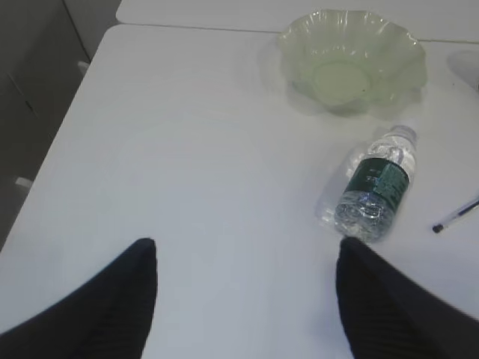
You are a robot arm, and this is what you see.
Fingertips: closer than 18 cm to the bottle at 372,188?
no

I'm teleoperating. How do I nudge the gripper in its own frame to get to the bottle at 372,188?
right by 13.8 cm, down by 9.0 cm, forward by 26.2 cm

